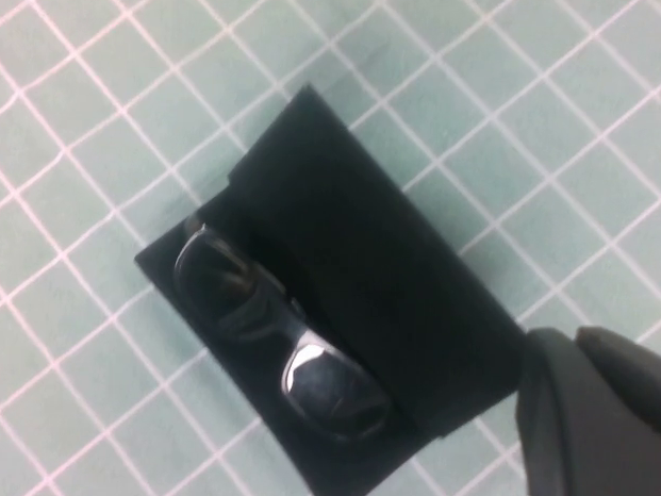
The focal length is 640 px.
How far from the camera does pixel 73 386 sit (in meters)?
0.35

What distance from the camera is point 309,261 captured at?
0.32m

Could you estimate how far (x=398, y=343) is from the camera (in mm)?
305

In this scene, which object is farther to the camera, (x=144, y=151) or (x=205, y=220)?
(x=144, y=151)

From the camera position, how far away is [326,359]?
31.4 centimetres

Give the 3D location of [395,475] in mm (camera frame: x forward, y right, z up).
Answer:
(336, 34, -119)

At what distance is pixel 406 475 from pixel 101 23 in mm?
313

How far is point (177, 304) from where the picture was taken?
322 mm

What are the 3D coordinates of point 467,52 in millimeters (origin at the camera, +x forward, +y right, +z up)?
(380, 80, 114)

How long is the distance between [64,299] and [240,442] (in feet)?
0.41

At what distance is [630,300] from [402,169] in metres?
0.14

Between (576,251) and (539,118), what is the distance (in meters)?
0.08

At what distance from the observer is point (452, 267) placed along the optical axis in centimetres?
29.0

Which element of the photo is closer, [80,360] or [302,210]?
[302,210]

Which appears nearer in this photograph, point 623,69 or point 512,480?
point 512,480

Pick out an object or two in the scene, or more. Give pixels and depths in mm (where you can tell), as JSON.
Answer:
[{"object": "glasses", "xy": [333, 391]}, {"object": "case", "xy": [415, 312], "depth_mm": 300}]

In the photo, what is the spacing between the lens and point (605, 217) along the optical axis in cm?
36.1

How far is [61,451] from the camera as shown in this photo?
1.134ft
